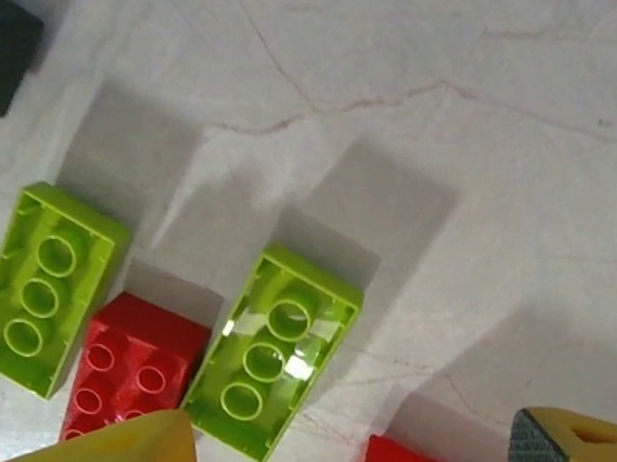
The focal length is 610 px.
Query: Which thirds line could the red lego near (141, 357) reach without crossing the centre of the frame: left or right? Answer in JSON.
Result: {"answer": "left"}
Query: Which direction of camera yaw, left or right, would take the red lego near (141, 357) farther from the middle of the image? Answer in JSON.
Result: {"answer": "right"}
